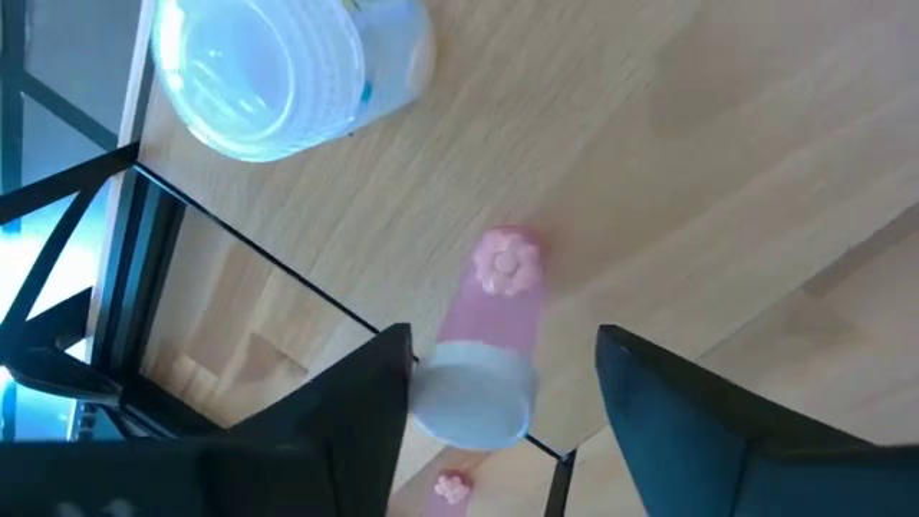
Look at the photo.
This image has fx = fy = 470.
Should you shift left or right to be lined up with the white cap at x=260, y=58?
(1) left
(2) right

1

